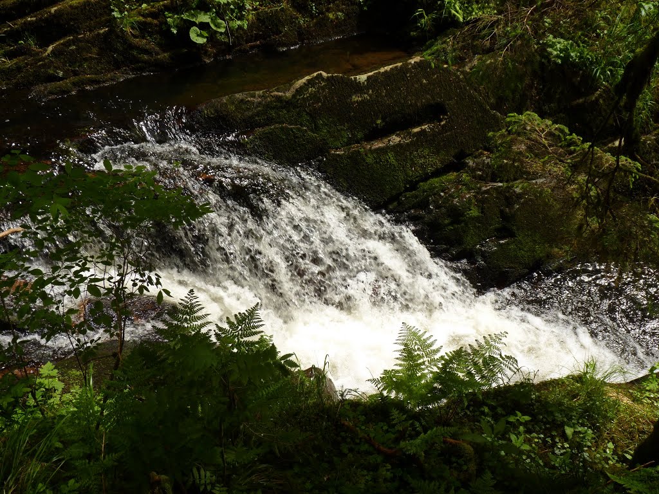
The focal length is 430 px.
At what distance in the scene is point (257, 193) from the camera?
5609mm

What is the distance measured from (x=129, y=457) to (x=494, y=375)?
2054 mm

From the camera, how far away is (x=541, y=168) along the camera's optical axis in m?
5.56

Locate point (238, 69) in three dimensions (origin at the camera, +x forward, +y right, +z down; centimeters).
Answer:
(867, -185, -361)

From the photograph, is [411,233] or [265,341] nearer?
[265,341]

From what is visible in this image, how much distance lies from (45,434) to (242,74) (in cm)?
771

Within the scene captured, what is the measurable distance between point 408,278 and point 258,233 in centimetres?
207

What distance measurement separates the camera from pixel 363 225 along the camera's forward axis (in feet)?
19.9

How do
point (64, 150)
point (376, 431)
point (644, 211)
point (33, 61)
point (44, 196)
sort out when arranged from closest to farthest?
point (44, 196)
point (376, 431)
point (644, 211)
point (64, 150)
point (33, 61)

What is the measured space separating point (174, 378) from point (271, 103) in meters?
5.06

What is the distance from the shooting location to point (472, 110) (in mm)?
6520

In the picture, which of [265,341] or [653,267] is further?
[653,267]

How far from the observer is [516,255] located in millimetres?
5941

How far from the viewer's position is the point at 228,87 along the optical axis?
309 inches

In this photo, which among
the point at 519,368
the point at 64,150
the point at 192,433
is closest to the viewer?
the point at 192,433

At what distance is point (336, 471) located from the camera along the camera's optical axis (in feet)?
7.16

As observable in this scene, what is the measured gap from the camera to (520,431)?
9.24 feet

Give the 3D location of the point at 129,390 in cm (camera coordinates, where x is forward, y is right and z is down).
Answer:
(196, -92, 66)

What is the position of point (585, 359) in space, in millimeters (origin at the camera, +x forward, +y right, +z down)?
(4840, 2911, 1275)

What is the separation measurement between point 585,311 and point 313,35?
326 inches

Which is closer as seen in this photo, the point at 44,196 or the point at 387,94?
the point at 44,196

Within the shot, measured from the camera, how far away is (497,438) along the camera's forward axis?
2.55 meters

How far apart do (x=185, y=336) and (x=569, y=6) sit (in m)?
3.36
